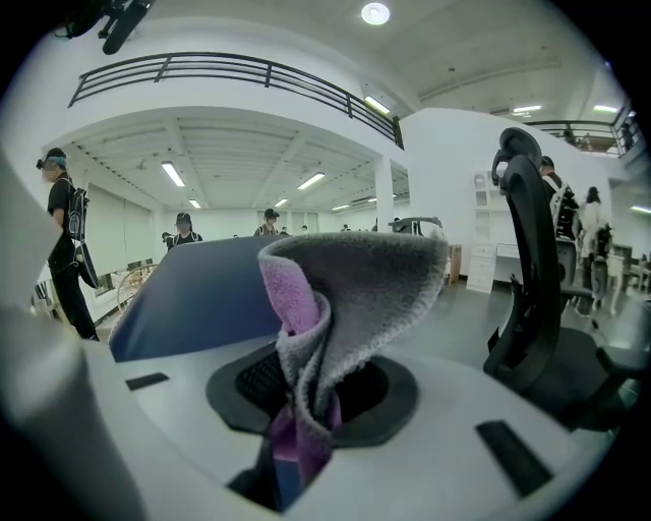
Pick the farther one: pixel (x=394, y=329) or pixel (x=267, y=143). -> pixel (x=267, y=143)
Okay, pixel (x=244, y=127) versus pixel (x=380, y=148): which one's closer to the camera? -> pixel (x=244, y=127)
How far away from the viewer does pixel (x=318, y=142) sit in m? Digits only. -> 2.10
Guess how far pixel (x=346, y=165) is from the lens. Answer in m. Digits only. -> 2.92
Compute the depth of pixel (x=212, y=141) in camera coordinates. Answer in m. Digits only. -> 1.62
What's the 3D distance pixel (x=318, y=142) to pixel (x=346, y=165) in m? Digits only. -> 1.01
